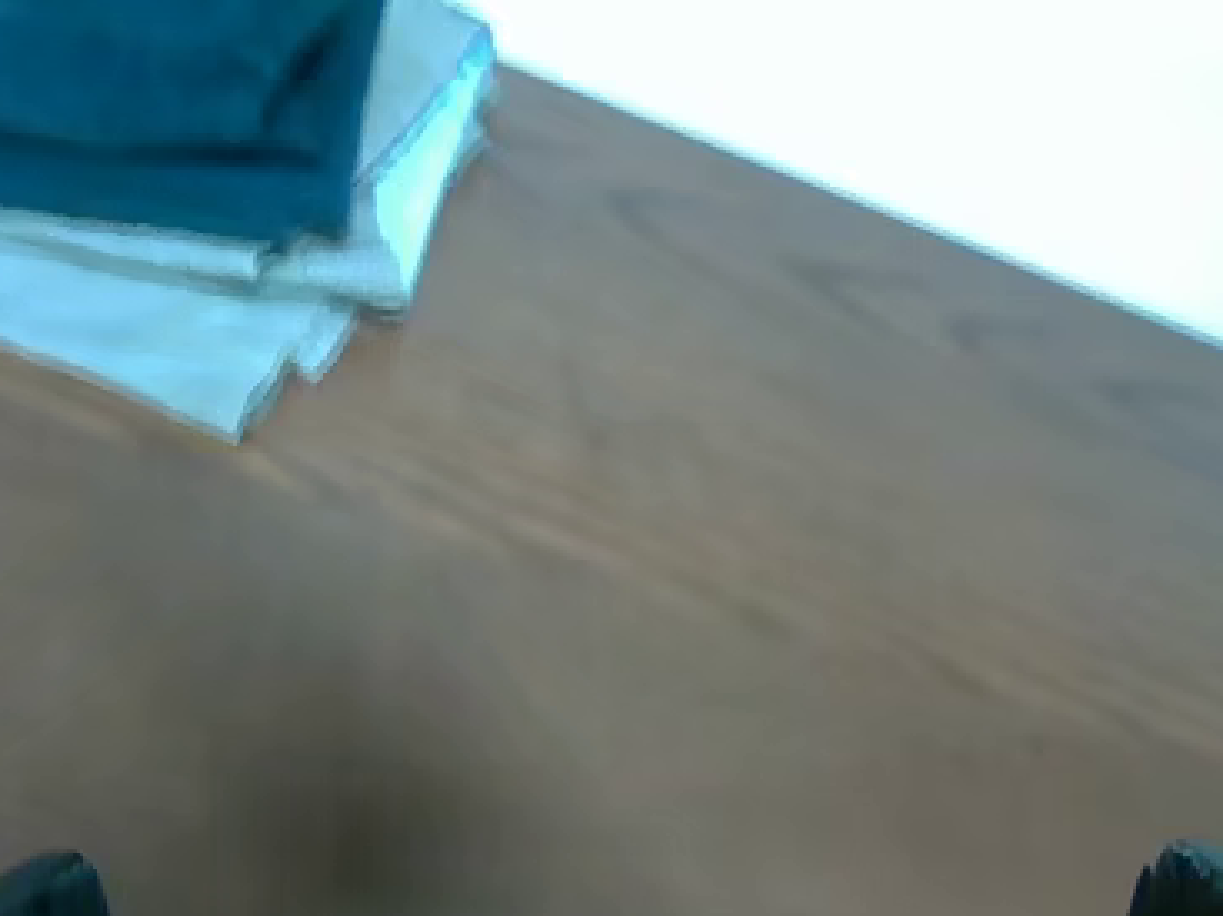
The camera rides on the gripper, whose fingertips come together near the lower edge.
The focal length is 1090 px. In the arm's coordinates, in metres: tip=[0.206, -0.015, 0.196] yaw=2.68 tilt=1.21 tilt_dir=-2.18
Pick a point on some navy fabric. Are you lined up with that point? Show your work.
Navy fabric: pixel (88, 68)
Spot straight below the gripper: below the picture
Offset right in the picture ~ -0.152 m
Offset up in the picture ~ 0.355 m
Picture right, in the arm's axes = (cos(yaw), sin(yaw)) = (cos(2.68), sin(2.68)) = (-0.895, 0.445)
Picture up, in the arm's axes = (-sin(yaw), cos(yaw)) = (-0.445, -0.895)
Move = offset right * picture right + offset up * picture up = -0.152 * (-0.895, 0.445) + 0.355 * (-0.445, -0.895) = (-0.022, -0.385) m
New position = tip + move = (0.206, -0.015) + (-0.022, -0.385) = (0.184, -0.400) m
Distance to move = sqrt((-0.022)**2 + (-0.385)**2) = 0.386 m
Lined up (within 0.02 m)? 0.386 >= 0.02, so no
